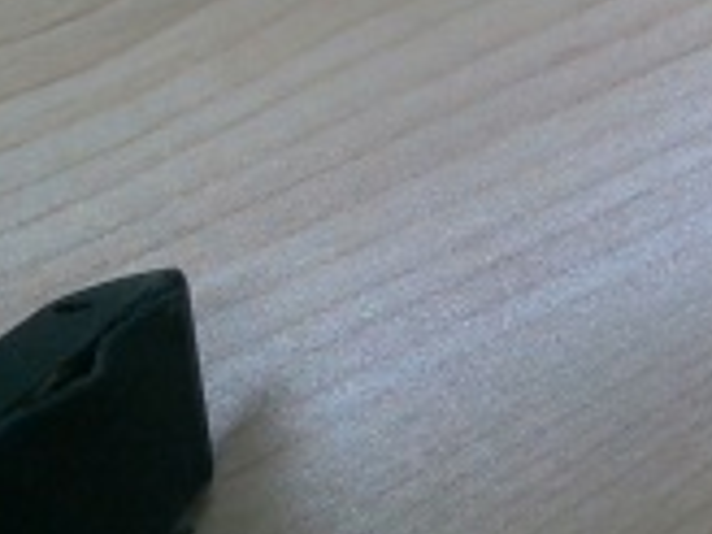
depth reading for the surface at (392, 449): 10.0 centimetres
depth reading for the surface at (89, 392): 7.4 centimetres
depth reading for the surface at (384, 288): 10.8 centimetres
